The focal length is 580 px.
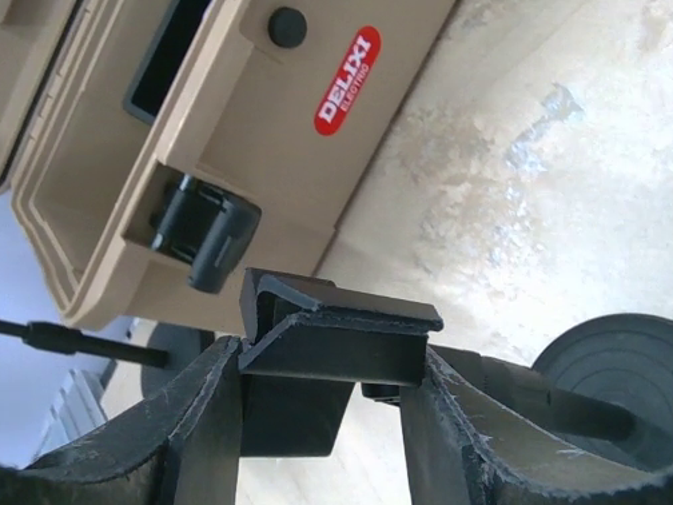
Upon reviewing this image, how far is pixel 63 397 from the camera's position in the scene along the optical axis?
713 millimetres

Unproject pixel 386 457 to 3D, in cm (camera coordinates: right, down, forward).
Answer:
(3.2, 13.3, 37.1)

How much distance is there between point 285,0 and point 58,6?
27.1cm

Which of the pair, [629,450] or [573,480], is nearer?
[573,480]

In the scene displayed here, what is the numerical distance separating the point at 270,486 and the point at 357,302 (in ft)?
1.177

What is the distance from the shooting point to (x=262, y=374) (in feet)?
0.436

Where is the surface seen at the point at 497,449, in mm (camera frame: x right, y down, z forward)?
(22, 27, 77)

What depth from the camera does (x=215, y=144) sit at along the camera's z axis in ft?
1.160

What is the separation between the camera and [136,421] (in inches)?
3.55

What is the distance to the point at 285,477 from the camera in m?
0.427

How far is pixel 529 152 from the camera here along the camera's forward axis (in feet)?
1.202

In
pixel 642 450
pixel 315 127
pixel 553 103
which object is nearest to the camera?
pixel 642 450

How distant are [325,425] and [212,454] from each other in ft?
0.146

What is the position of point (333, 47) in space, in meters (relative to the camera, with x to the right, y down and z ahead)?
(-0.002, -0.133, 0.383)

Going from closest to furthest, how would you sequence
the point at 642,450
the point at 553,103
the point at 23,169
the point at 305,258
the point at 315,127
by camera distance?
the point at 642,450 < the point at 553,103 < the point at 315,127 < the point at 305,258 < the point at 23,169

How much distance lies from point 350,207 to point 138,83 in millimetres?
214

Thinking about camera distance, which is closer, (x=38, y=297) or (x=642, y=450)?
(x=642, y=450)

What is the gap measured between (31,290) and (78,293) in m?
0.359

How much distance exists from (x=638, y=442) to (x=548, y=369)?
0.185ft

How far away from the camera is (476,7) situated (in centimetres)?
43.3

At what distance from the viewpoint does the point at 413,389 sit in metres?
0.131

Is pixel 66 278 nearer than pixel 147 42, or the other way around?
pixel 66 278

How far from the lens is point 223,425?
112 millimetres
